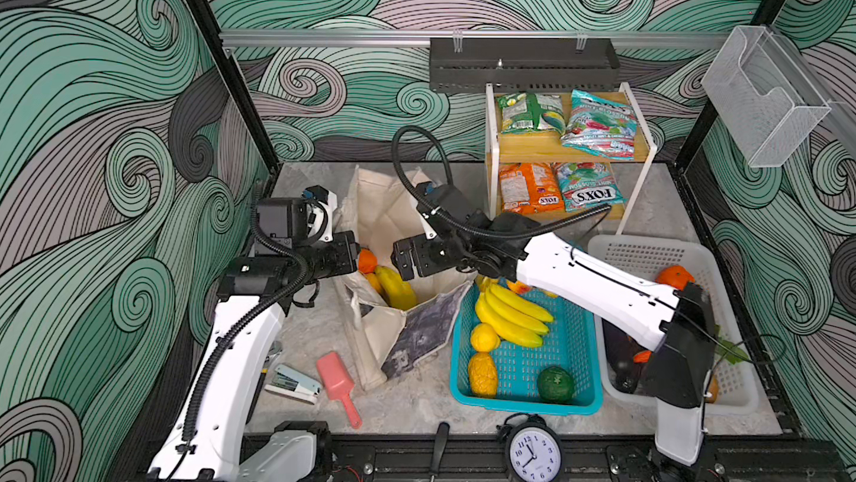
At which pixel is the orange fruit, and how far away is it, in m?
(367, 264), 0.962 m
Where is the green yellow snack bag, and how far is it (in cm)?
(526, 111), 80.0 cm
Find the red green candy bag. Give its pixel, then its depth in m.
(598, 126), 0.781 m
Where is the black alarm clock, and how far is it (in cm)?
(534, 456), 74.1 cm
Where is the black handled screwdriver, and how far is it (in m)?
(444, 428), 0.780 m
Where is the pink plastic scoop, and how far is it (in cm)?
(338, 379), 83.0 cm
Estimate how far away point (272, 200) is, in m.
0.566
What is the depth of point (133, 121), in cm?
74.9
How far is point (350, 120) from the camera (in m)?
1.166
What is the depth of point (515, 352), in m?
0.886
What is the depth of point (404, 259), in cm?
68.8
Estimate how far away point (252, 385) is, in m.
0.461
